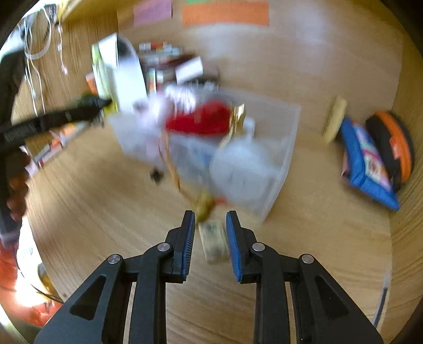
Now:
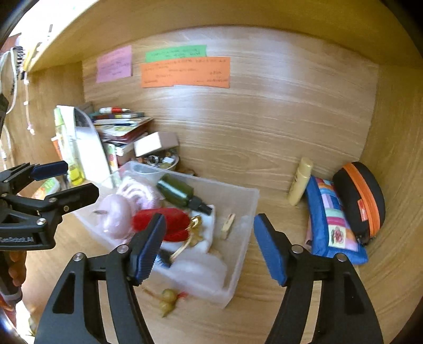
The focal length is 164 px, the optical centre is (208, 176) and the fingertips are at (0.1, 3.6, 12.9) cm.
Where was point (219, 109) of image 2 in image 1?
[258, 47]
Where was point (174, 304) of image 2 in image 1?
[210, 209]
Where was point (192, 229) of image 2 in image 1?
[234, 123]
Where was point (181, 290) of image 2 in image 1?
[218, 196]
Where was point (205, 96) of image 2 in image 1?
[245, 34]
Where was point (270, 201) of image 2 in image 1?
[306, 135]
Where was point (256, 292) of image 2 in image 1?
[296, 208]
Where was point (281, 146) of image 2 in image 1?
[317, 85]
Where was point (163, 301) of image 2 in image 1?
[198, 202]
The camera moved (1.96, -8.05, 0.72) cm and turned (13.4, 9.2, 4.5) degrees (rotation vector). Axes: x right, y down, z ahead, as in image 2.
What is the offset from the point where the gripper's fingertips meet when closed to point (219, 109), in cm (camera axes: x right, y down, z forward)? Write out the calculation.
In image 1: (258, 47)
Lens distortion: too large to triangulate
Estimated depth ≈ 31.0 cm
Right of the camera ≈ 2.1 cm
Down from the camera ≈ -13.3 cm
From the fingertips = (right, down, depth) - fingertips = (2.1, -13.3, 31.0) - (0.1, 3.6, 12.9) = (2.0, -16.9, 18.1) cm
Between the fingers? no
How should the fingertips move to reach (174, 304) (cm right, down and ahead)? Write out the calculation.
In image 1: (210, 209)
Lens distortion: too large to triangulate
Estimated depth ≈ 15.7 cm
Right of the camera ≈ -4.4 cm
Down from the camera ≈ 16.3 cm
From the fingertips = (right, down, depth) - fingertips = (-4.4, 16.3, 15.7) - (0.1, 3.6, 12.9) = (-4.5, 12.7, 2.8) cm
Between the fingers? no
